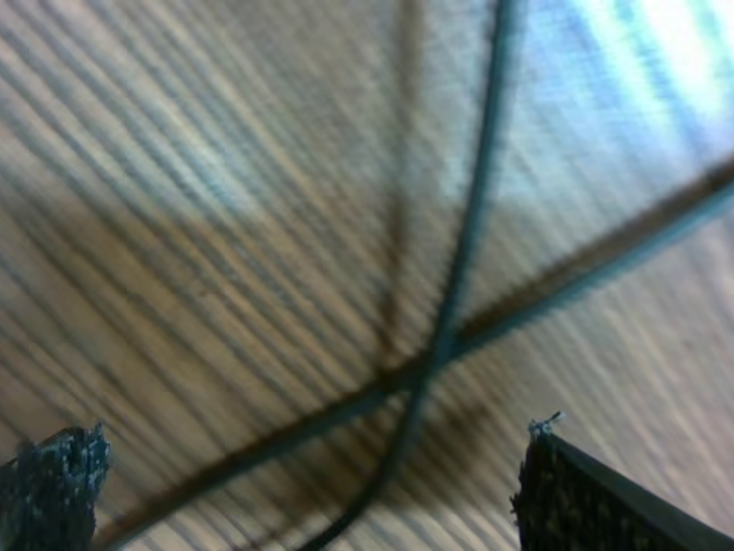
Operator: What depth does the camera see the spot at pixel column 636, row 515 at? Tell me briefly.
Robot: Approximately 6.8 centimeters.
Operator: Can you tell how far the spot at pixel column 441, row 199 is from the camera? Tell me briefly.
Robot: 9.5 centimeters or so.
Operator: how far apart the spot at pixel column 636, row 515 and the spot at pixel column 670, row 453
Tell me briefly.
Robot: Around 6.4 centimeters, point to point.
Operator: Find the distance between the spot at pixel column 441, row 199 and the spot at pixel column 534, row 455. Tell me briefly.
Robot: Around 5.1 centimeters.
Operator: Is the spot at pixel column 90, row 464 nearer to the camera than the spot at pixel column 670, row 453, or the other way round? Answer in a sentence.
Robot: The nearer one is the spot at pixel column 90, row 464.
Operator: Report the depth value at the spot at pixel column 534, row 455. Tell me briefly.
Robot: Approximately 9.7 centimeters.
